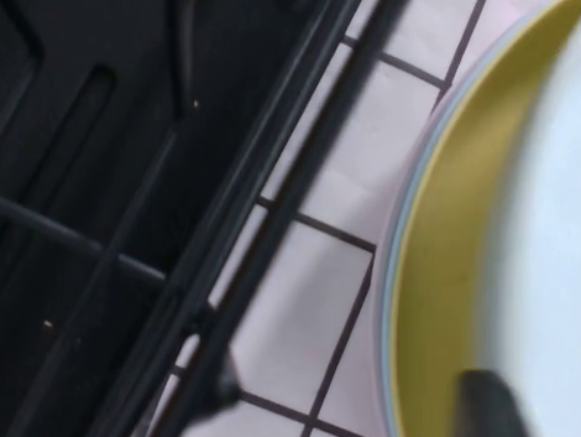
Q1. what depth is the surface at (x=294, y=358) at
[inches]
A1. About 9.2 inches.

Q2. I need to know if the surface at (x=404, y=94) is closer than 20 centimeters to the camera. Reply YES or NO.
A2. NO.

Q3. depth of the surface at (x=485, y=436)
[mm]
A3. Maybe 90 millimeters.

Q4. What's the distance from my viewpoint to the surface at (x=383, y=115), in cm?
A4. Maybe 25.8 centimeters.

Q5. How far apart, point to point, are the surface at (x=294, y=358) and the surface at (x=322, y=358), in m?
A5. It comes to 0.009 meters.

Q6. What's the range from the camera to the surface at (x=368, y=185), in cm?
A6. About 25.3 centimeters from the camera.

